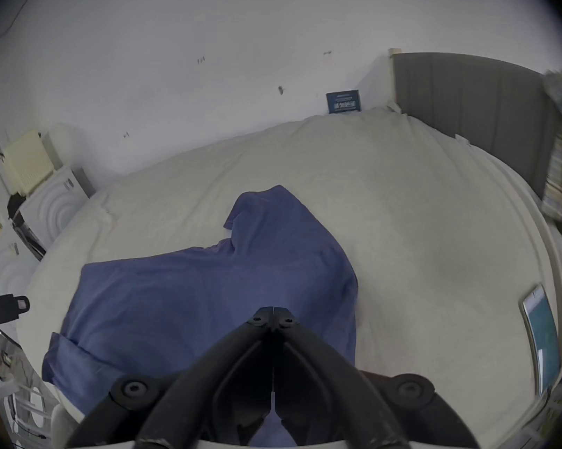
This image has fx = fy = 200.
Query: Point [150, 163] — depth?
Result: The camera is 1.051 m from point [150, 163].
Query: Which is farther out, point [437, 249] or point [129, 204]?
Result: Point [129, 204] sits farther back.
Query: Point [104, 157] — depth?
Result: I'd say 0.980 m.
